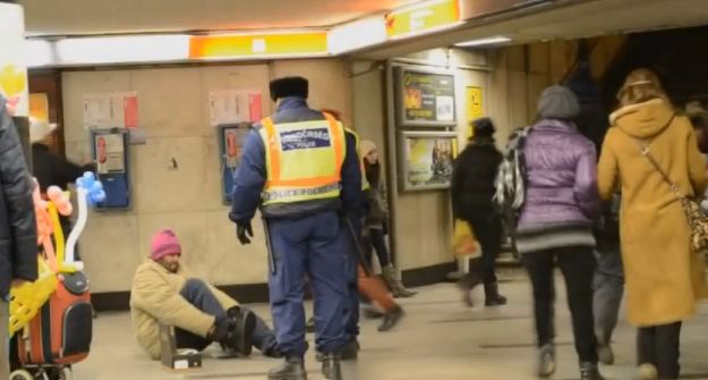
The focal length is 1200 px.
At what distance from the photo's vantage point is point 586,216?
5977 millimetres

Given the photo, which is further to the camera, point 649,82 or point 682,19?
point 682,19

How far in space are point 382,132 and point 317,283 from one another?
551 cm

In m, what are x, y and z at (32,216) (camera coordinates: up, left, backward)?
(-0.09, 1.17, -4.36)

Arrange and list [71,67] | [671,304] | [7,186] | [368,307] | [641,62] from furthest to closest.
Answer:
[641,62] → [71,67] → [368,307] → [671,304] → [7,186]

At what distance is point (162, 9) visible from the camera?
373 inches

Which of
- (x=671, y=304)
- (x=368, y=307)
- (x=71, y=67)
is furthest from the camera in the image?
(x=71, y=67)

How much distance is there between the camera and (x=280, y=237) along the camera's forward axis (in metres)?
6.30

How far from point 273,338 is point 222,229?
3.53m

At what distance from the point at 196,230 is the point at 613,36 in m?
7.37

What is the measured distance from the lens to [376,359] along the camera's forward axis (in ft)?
24.7

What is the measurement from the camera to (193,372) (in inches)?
293

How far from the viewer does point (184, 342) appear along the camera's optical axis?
780cm

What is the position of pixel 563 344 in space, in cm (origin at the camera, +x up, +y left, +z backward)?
(-99, -135, -771)

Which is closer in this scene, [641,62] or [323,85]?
[323,85]

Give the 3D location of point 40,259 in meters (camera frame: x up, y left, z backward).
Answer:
(-0.35, 1.59, -6.06)

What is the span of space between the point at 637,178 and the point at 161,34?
628 centimetres

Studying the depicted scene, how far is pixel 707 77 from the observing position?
53.2 ft

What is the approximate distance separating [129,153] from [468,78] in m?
3.96

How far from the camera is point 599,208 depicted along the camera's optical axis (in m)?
5.99

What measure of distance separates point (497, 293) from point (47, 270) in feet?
17.0

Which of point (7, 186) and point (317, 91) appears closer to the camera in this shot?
point (7, 186)

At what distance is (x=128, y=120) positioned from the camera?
1106 centimetres
